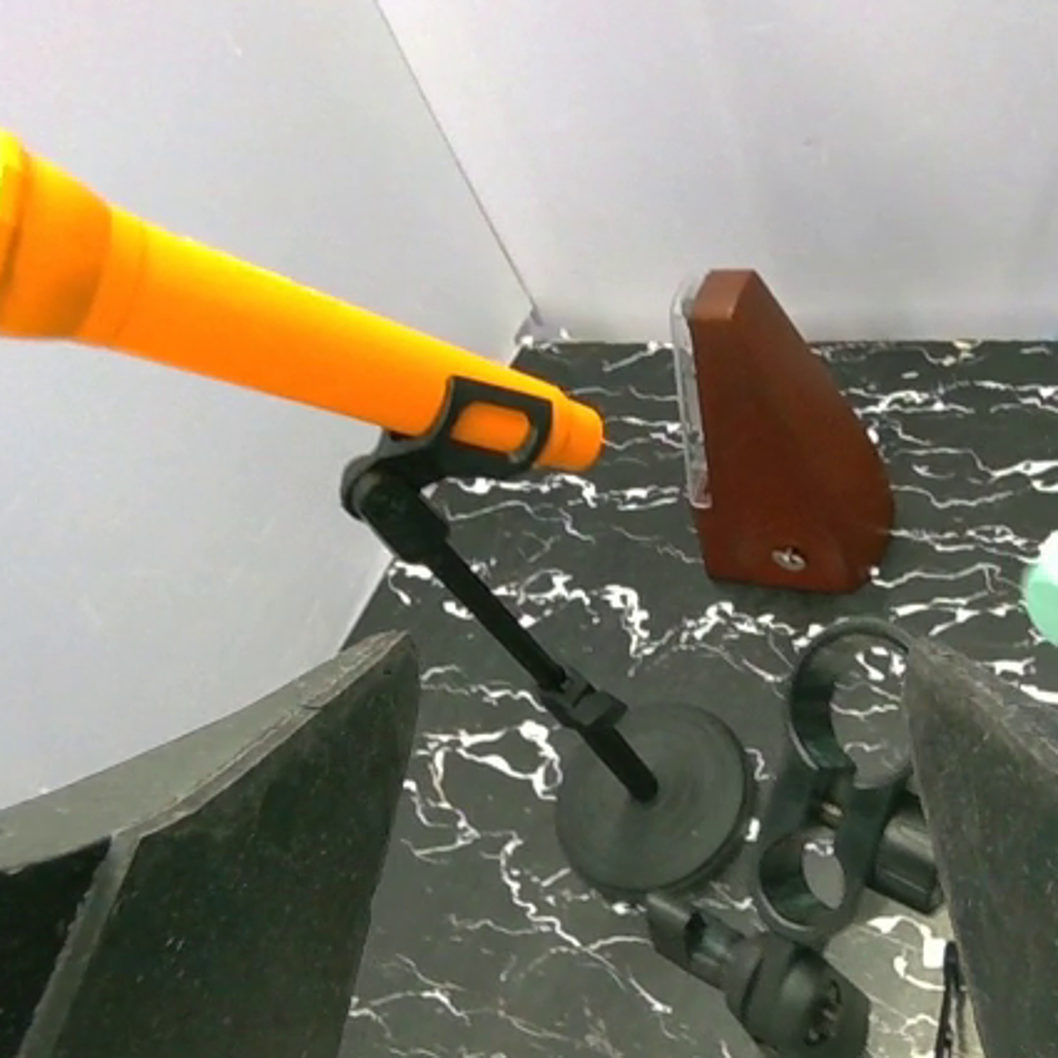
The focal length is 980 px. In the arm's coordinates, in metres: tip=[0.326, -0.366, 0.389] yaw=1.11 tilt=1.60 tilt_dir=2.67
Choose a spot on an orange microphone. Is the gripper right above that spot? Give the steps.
Orange microphone: at (6, 247)
Going straight down, the gripper lands: below the picture
Error right in the picture: about -0.138 m
Error up in the picture: about 0.107 m
Picture right, in the arm's axes = (cos(yaw), sin(yaw)) = (cos(1.11), sin(1.11)) = (0.445, 0.896)
Picture up, in the arm's axes = (-sin(yaw), cos(yaw)) = (-0.896, 0.445)
Move = error right * picture right + error up * picture up = -0.138 * (0.445, 0.896) + 0.107 * (-0.896, 0.445) = (-0.157, -0.076) m
New position = tip + move = (0.326, -0.366) + (-0.157, -0.076) = (0.169, -0.442) m
Distance to move = sqrt((-0.157)^2 + (-0.076)^2) = 0.174 m
Lined up (within 0.02 m)? 0.174 >= 0.02, so no
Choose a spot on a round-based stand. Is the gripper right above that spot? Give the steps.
Round-based stand: at (631, 847)
Going straight down, the gripper lands: below the picture
Error right in the picture: about -0.132 m
Error up in the picture: about 0.140 m
Picture right, in the arm's axes = (cos(yaw), sin(yaw)) = (cos(1.11), sin(1.11)) = (0.445, 0.896)
Picture up, in the arm's axes = (-sin(yaw), cos(yaw)) = (-0.896, 0.445)
Move = error right * picture right + error up * picture up = -0.132 * (0.445, 0.896) + 0.140 * (-0.896, 0.445) = (-0.184, -0.056) m
New position = tip + move = (0.326, -0.366) + (-0.184, -0.056) = (0.142, -0.422) m
Distance to move = sqrt((-0.184)^2 + (-0.056)^2) = 0.192 m
Lined up (within 0.02 m)? 0.192 >= 0.02, so no
